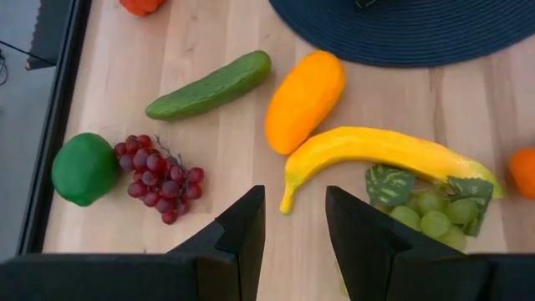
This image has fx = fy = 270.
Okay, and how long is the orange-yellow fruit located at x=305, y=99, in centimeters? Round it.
11 cm.
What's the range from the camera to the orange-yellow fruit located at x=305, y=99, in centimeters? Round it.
26 cm.
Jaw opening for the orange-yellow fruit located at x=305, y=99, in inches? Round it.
2 in.
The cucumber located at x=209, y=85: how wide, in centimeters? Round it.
4 cm.
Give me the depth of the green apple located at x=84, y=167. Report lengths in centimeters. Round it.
31 cm.
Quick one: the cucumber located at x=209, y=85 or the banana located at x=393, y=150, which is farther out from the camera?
The cucumber.
